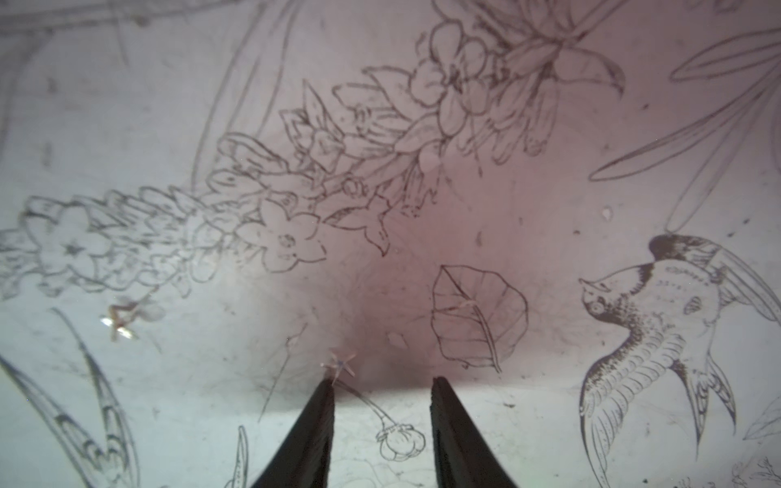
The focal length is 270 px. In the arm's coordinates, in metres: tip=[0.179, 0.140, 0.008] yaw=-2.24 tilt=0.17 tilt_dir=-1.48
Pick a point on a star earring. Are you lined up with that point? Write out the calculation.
Star earring: at (341, 364)
Going straight down, the gripper lands at: (384, 384)
Error right in the image ≈ -0.015 m
Error up in the image ≈ 0.011 m
Image right, in the arm's axes = (cos(yaw), sin(yaw)) = (cos(-2.24), sin(-2.24)) = (-0.620, -0.784)
Image up, in the arm's axes = (-sin(yaw), cos(yaw)) = (0.784, -0.620)
Move = error right × image right + error up × image up = -0.015 × (-0.620, -0.784) + 0.011 × (0.784, -0.620) = (0.018, 0.005) m
Goal = tip + move = (0.179, 0.140) + (0.018, 0.005) = (0.197, 0.145) m
Length of the move = √(0.018² + 0.005²) = 0.019 m
Lined up (within 0.02 m)? 0.019 < 0.02, so yes
